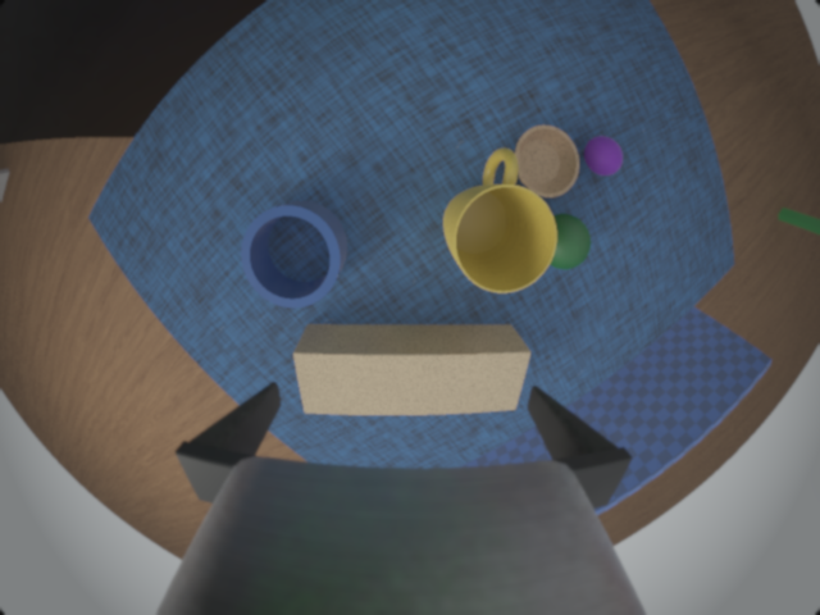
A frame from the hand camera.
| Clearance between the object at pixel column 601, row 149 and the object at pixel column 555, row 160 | 0.5 inches |
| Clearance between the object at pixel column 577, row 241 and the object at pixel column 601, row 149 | 2.2 inches |
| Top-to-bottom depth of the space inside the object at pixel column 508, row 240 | 3.6 inches |
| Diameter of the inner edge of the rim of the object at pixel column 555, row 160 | 2.6 inches |
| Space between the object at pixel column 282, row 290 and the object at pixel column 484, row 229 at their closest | 3.6 inches |
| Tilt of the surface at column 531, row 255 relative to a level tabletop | 87° |
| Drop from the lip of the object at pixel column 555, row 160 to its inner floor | 0.7 inches |
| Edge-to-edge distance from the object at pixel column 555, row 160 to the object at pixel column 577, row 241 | 0.7 inches |
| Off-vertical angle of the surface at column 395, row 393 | 90° |
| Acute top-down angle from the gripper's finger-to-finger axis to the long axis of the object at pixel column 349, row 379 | 1° |
